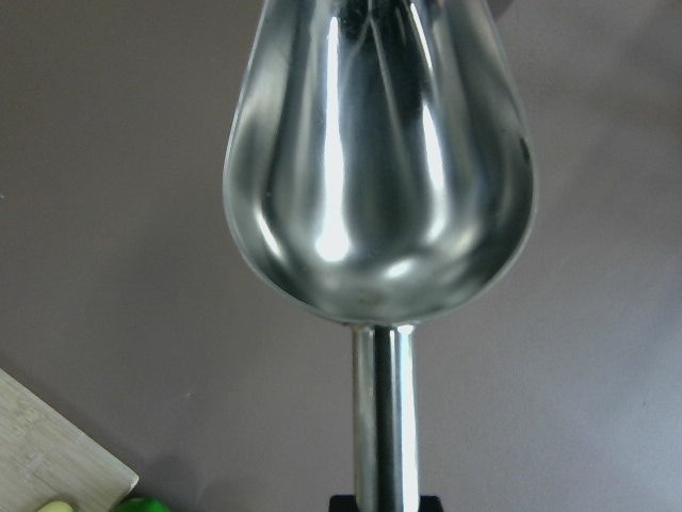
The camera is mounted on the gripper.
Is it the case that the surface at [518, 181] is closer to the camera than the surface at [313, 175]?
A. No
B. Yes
A. No

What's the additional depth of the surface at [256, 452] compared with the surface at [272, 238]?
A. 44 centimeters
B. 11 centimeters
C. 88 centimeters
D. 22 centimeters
D. 22 centimeters

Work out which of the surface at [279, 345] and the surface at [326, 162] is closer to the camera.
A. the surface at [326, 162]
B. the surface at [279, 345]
A. the surface at [326, 162]

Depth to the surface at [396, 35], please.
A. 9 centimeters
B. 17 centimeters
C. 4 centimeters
B. 17 centimeters

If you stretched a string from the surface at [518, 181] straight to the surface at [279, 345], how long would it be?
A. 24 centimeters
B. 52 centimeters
A. 24 centimeters

